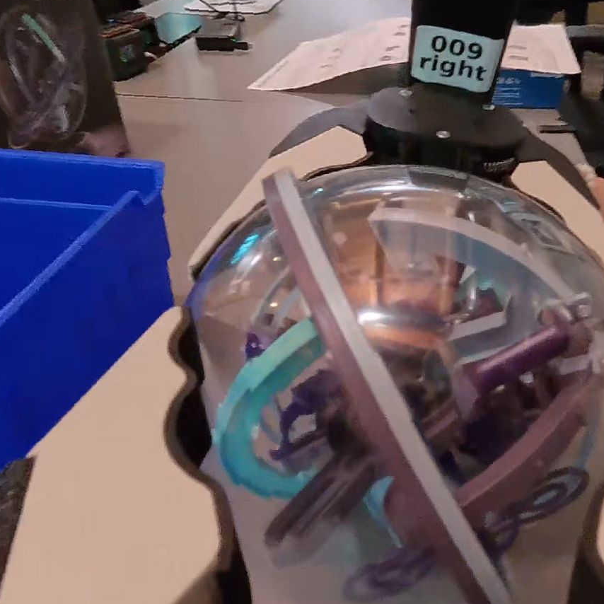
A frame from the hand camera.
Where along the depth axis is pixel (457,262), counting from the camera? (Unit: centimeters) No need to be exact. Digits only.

14

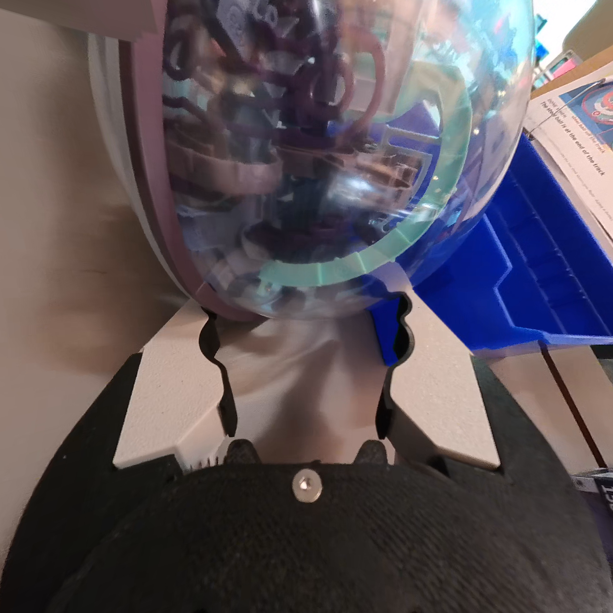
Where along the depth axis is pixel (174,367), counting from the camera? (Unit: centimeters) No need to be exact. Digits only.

8

